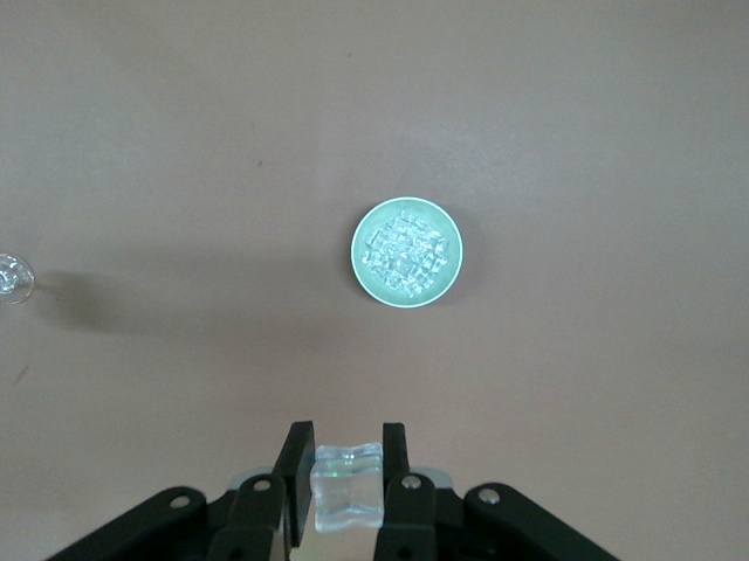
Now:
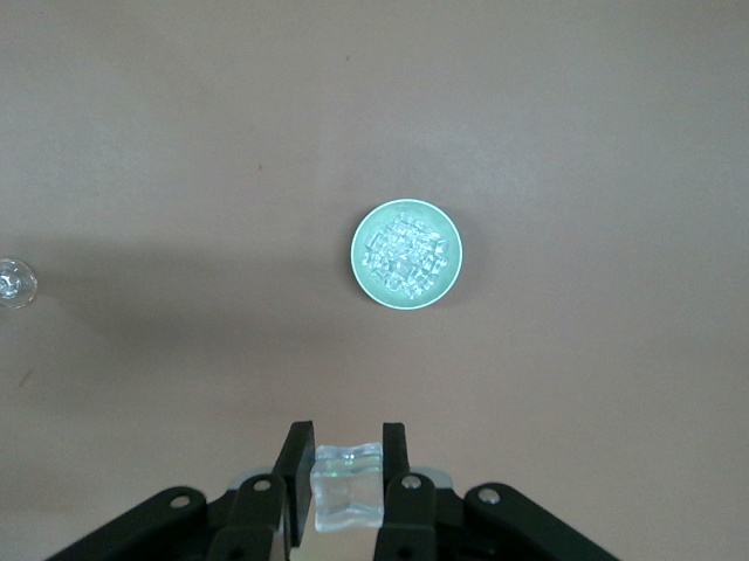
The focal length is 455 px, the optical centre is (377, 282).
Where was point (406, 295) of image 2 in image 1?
[406, 293]
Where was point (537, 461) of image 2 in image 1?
[535, 459]
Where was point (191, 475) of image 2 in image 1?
[190, 474]
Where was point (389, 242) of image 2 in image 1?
[389, 240]
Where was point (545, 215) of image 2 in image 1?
[546, 214]
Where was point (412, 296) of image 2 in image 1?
[412, 294]
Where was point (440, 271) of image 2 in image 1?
[440, 270]
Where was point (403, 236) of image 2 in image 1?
[403, 234]
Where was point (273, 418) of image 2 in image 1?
[271, 416]
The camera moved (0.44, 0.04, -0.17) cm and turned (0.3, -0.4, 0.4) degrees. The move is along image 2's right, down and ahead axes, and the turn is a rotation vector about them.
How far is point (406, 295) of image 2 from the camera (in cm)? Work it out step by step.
Same point in image 1: (406, 293)
Lens distortion: small
Without the rotation = (406, 293) rotated by (-0.3, 0.4, -0.4) degrees = (409, 295)
Shift in x = 409 - 406 = 3 px, too small to triangulate
Estimated depth ~ 58.7 cm
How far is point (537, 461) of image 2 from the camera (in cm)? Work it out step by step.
Same point in image 1: (535, 459)
Lens distortion: small
Without the rotation = (535, 459) rotated by (-0.3, 0.4, -0.4) degrees = (540, 461)
Shift in x = 540 - 537 = 3 px, too small to triangulate
Estimated depth ~ 65.5 cm
